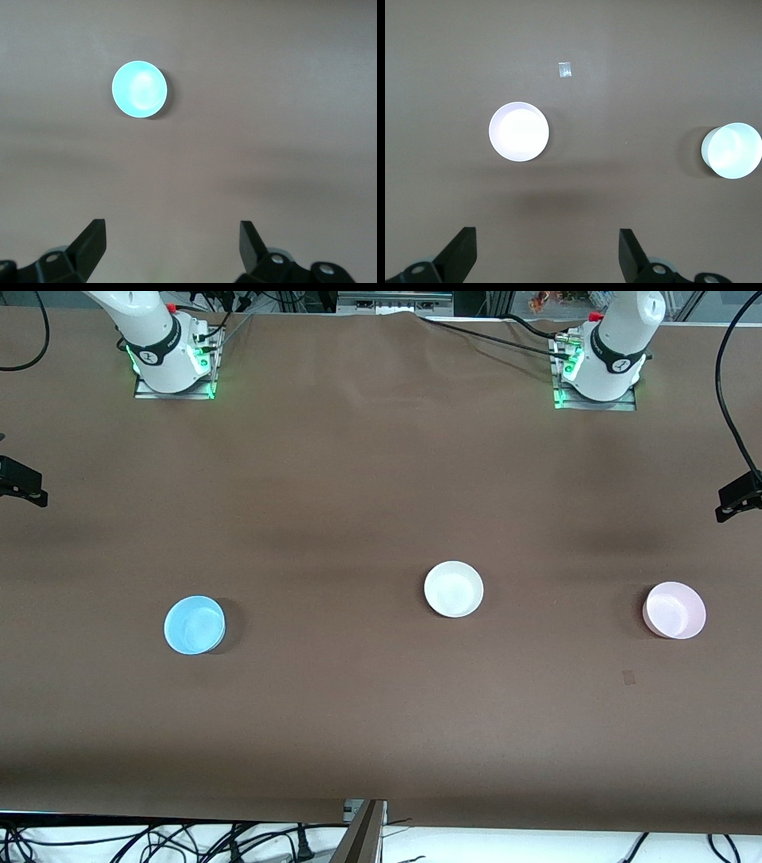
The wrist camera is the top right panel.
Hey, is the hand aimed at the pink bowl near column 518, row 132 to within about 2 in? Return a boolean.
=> false
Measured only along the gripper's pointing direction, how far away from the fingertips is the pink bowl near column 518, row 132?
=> 36.6 cm
